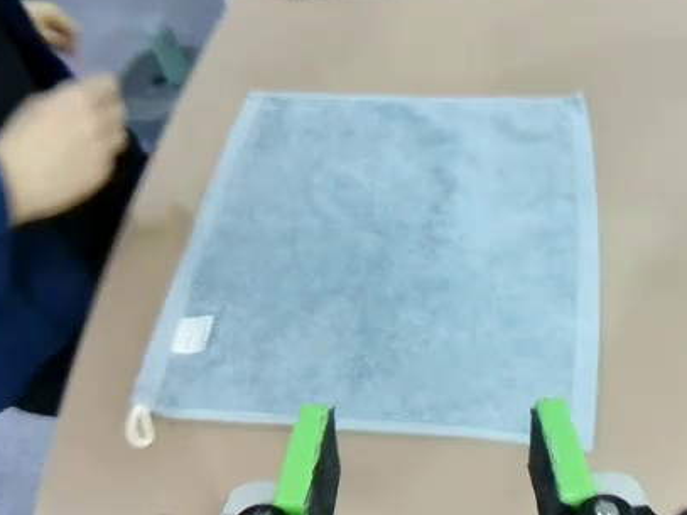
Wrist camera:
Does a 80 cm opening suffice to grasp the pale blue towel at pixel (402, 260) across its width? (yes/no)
Yes
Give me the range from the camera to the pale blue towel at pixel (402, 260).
I'd estimate 48.8 cm.
